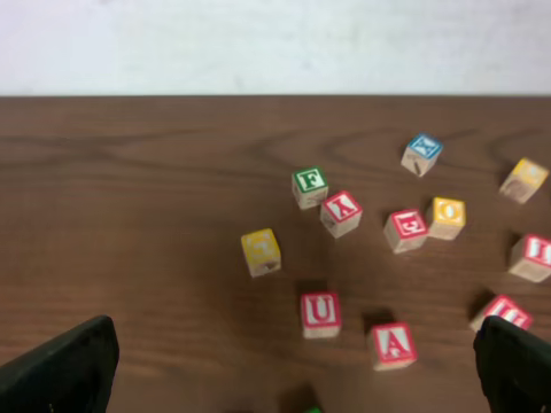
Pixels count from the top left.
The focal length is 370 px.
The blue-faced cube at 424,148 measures 3 cm across.
